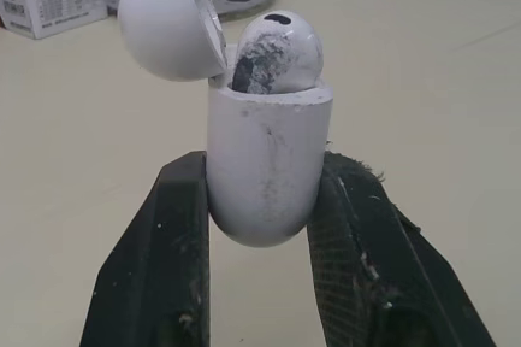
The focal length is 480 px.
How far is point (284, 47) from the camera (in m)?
0.07
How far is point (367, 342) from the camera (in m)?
0.06
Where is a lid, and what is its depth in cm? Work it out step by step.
Location: (167, 17)
Edge pixels: (124, 38), (212, 5)
Apparent size = √((212 − 124)² + (38 − 5)²) = 94 px
Real size ≈ 1.5 cm
Distance from the camera = focal length × real size ÷ apparent size = 480 × 1.5 ÷ 94 = 7.7 cm
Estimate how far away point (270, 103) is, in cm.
7.3
